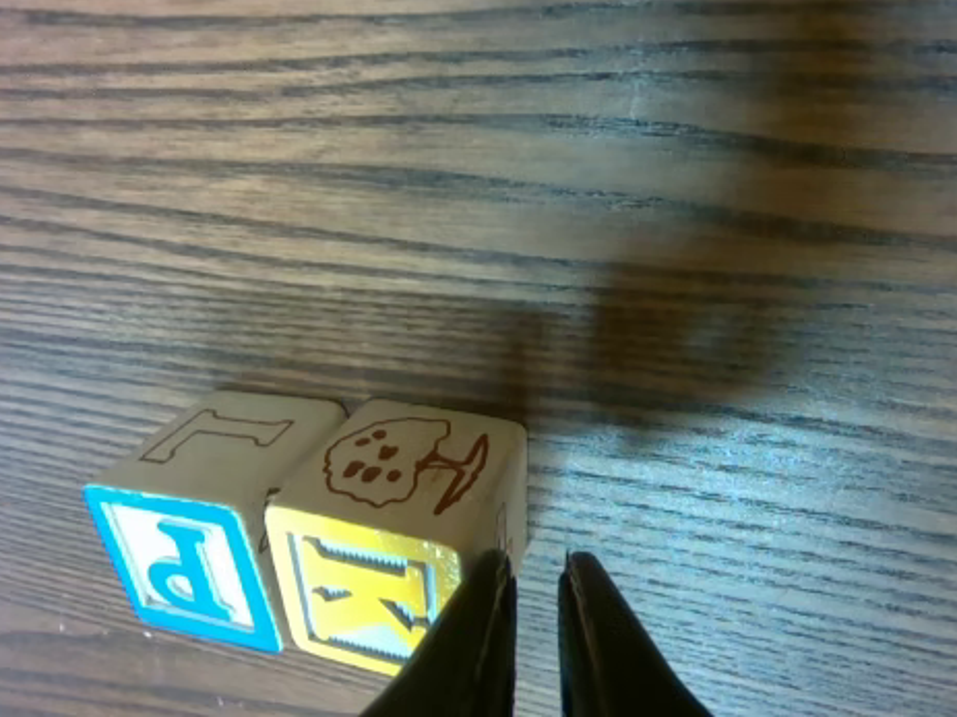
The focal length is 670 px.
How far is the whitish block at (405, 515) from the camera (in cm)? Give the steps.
Physical size ≈ 4.5 cm
Opposite edges: (288, 619), (512, 422)
Apparent size = sqrt((512 - 288)^2 + (619 - 422)^2) = 298 px
Depth = focal length * physical size / apparent size = 670 * 4.5 / 298 = 10.1 cm
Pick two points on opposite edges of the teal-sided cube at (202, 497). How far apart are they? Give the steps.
Physical size ≈ 4.1 cm
Opposite edges: (167, 629), (231, 393)
Apparent size = sqrt((231 - 167)^2 + (629 - 393)^2) = 245 px
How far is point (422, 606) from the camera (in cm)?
9.2
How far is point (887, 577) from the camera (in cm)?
10.6
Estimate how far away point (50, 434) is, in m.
0.150
